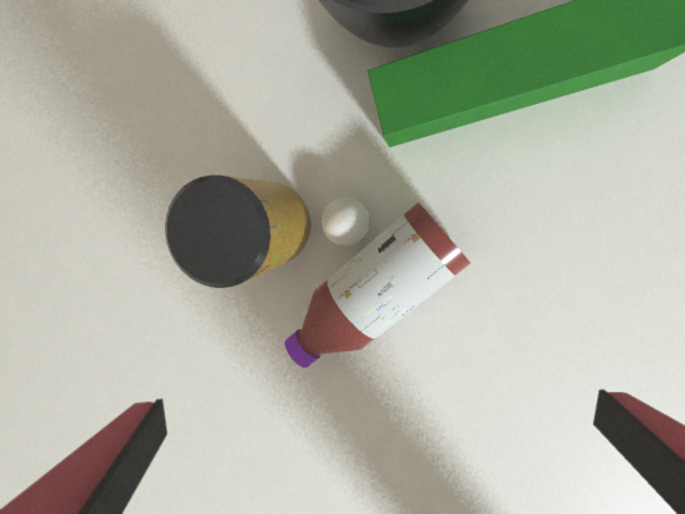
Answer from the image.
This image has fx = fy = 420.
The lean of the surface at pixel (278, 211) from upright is 0°.
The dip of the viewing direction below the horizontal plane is 77°.
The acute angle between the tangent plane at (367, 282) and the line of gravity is 70°.
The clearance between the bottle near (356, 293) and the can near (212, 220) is 3.3 centimeters.
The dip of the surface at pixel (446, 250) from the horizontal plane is 15°.
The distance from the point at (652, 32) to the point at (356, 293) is 24.7 centimeters.
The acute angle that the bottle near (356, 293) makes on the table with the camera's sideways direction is 41°.
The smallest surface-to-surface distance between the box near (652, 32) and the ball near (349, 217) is 5.0 centimeters.
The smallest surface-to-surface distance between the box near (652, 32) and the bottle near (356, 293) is 5.0 centimeters.
